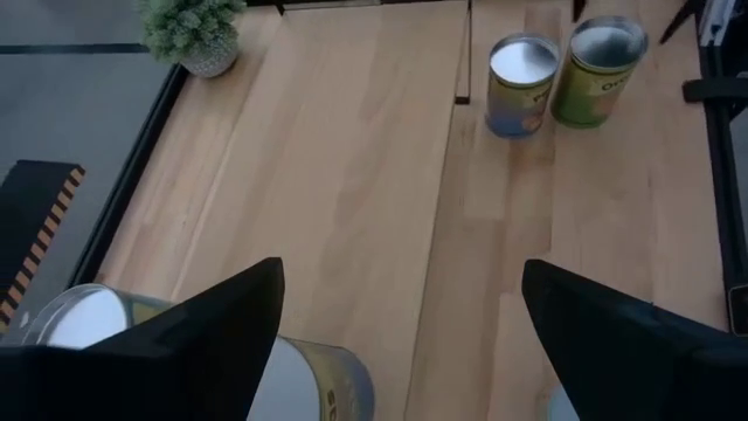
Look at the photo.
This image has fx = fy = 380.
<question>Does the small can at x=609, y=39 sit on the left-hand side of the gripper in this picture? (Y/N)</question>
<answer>N</answer>
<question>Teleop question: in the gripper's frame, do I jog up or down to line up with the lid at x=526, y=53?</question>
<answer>Up</answer>
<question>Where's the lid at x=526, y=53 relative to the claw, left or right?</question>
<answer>Right</answer>
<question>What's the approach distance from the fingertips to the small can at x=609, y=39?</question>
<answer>Approx. 30.4 centimeters</answer>
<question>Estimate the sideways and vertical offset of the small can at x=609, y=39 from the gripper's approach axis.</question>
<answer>Right by 21.5 centimeters, then up by 9.1 centimeters</answer>
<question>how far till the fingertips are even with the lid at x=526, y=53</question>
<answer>Approx. 31.8 centimeters</answer>
